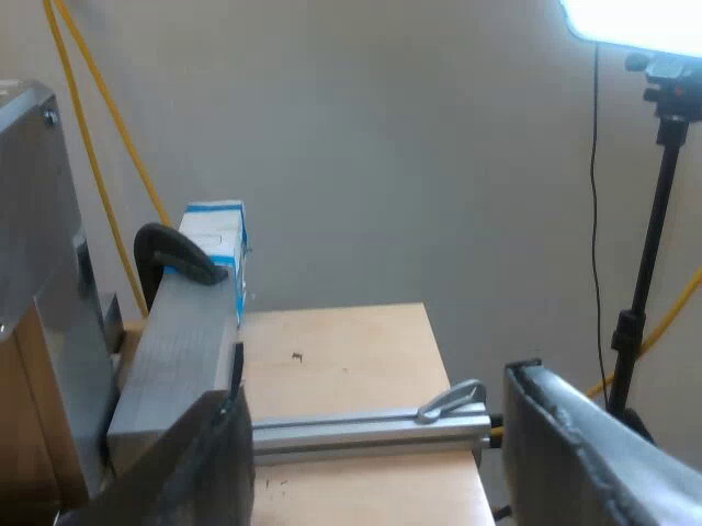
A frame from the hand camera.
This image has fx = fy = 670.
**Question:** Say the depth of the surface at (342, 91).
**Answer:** approximately 114.1 cm

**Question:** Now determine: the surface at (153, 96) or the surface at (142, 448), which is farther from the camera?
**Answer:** the surface at (153, 96)

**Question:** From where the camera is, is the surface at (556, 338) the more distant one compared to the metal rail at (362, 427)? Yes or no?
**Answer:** yes

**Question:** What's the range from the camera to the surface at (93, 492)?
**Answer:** approximately 49.4 cm

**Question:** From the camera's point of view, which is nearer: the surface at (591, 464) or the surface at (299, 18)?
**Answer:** the surface at (591, 464)

